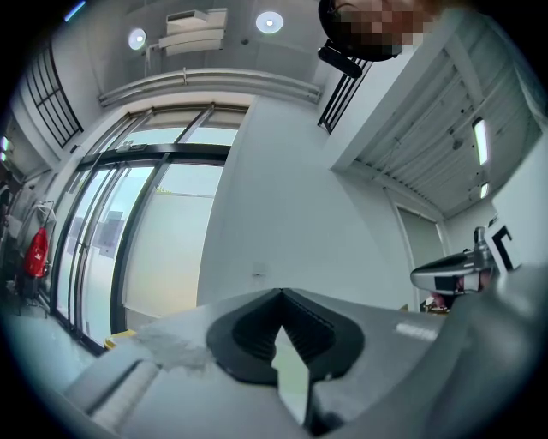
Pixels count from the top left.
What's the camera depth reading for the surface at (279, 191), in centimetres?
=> The surface at (279, 191) sits about 110.4 centimetres away.
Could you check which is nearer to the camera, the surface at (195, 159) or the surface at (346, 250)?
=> The surface at (346, 250) is closest.
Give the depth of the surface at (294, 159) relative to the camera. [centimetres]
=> It's 133.8 centimetres away.
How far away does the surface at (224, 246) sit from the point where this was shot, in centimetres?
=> 82.0 centimetres or so.
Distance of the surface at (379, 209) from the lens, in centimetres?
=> It's 138.1 centimetres away.
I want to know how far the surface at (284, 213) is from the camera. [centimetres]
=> 102.7 centimetres, roughly.
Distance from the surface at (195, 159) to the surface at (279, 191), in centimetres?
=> 121.5 centimetres
